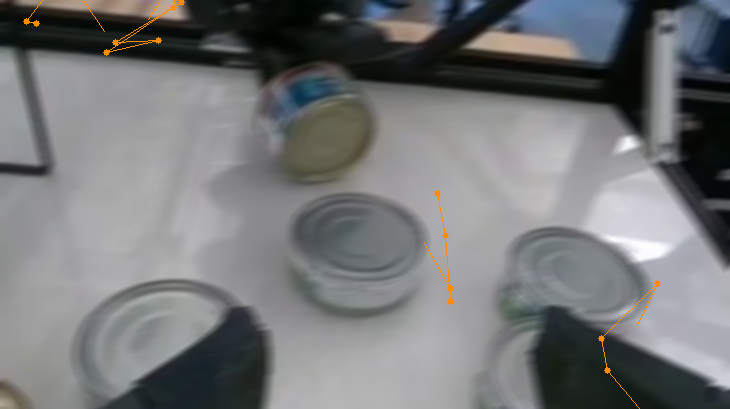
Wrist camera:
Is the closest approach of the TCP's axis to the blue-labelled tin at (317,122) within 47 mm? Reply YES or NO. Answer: YES
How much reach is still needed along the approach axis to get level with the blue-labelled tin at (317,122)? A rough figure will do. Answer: 339 mm
